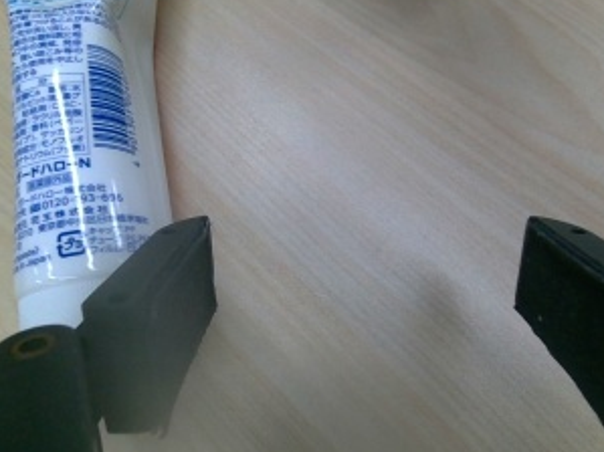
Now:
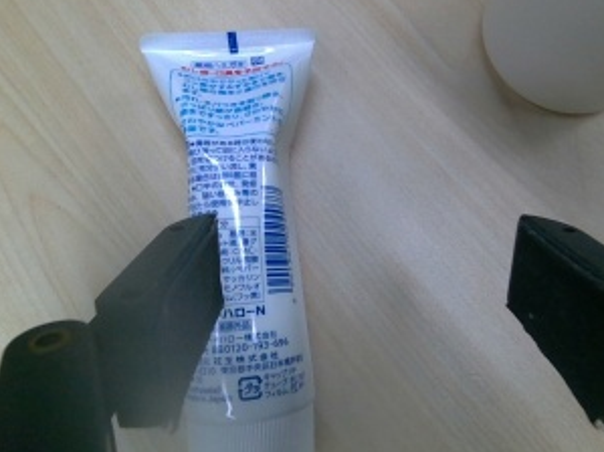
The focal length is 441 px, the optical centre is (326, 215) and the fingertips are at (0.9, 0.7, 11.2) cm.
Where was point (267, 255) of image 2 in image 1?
[94, 110]
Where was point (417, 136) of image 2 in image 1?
[290, 23]
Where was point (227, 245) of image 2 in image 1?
[45, 101]
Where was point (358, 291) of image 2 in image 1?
[241, 183]
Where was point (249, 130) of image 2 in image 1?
out of view
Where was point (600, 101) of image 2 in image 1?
out of view
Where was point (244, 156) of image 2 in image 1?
[68, 18]
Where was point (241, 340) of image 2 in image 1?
[61, 193]
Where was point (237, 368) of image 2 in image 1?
[56, 223]
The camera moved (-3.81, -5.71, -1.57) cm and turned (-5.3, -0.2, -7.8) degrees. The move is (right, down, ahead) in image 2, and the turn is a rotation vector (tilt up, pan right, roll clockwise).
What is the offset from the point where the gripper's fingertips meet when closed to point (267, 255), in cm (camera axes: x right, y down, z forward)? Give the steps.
Match in image 1: (94, 110)
Lens distortion: small
Without the rotation = (94, 110) rotated by (5.3, 0.2, 7.8) degrees = (109, 34)
Shift in y = 34 - 255 = -221 px
Pixels from centre = 34 - 215 = -181 px
Depth = (focal length · move down - pixels from centre · move ahead) / shift = (441 · (-5.71) - (-181) · (-1.57)) / (-221) = (-2518.11 - 284.17) / (-221) = -2802.28 / (-221) = 12.7 cm
Right of the camera = (x - centre x) · depth / focal length = (267 - 326) · 12.7 / 441 = -1.7 cm
Down from the camera = (y - centre y) · depth / focal length = (255 - 215) · 12.7 / 441 = 1.2 cm
Offset = (right, down, depth) - fingertips = (-1.7, 1.2, 12.7) - (0.9, 0.7, 11.2) = (-2.6, 0.5, 1.5) cm
Between the fingers? maybe
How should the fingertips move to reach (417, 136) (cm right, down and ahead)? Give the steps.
Match in image 1: (290, 23)
Lens distortion: small
Without the rotation = (290, 23) rotated by (5.3, 0.2, 7.8) degrees = (320, -31)
Shift in y = -31 - 136 = -167 px
Pixels from centre = -31 - 215 = -246 px
Depth = (focal length · move down - pixels from centre · move ahead) / shift = (441 · (-5.71) - (-246) · (-1.57)) / (-167) = (-2518.11 - 386.22) / (-167) = -2904.33 / (-167) = 17.4 cm
Right of the camera = (x - centre x) · depth / focal length = (417 - 326) · 17.4 / 441 = 3.6 cm
Down from the camera = (y - centre y) · depth / focal length = (136 - 215) · 17.4 / 441 = -3.1 cm
Offset = (right, down, depth) - fingertips = (3.6, -3.1, 17.4) - (0.9, 0.7, 11.2) = (2.7, -3.8, 6.2) cm
Between the fingers? no
